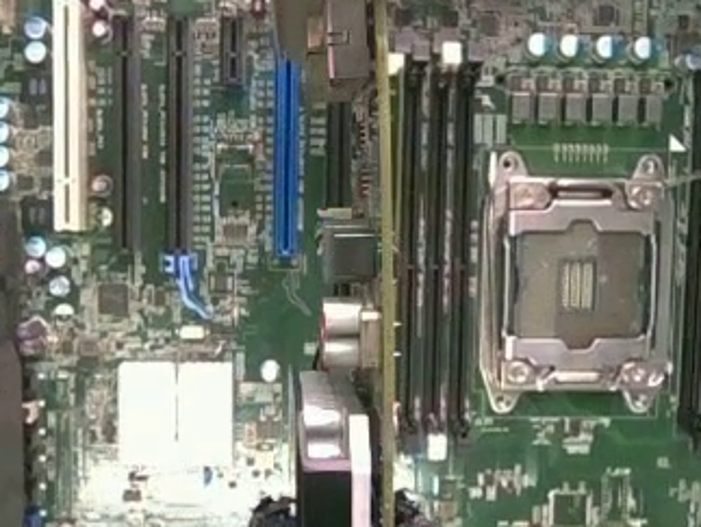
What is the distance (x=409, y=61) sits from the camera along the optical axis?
32.1 cm

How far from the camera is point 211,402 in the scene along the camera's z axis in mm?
331

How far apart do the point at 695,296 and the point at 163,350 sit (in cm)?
21.0

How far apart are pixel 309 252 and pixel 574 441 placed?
131 millimetres

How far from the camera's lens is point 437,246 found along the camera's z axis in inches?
13.24

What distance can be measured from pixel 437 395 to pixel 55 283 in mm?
155

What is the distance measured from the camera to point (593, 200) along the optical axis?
0.34 m

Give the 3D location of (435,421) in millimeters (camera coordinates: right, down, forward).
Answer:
(33, 62, 339)

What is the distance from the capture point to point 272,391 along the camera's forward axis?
336 mm

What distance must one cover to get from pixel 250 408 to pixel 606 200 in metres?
0.16

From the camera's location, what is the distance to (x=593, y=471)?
1.150 feet

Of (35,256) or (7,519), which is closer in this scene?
(7,519)

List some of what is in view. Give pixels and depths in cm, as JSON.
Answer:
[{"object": "square metal processor socket", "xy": [576, 280], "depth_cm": 34.2}, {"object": "gpu", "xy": [333, 497], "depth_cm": 13.2}]

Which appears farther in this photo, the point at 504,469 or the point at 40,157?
the point at 504,469

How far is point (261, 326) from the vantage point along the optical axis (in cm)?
33.4

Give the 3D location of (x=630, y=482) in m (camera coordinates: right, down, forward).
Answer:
(0.113, 0.089, 0.352)

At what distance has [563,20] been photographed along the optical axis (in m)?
0.34

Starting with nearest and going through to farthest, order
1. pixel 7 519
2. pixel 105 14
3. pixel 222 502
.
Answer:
pixel 7 519 < pixel 105 14 < pixel 222 502
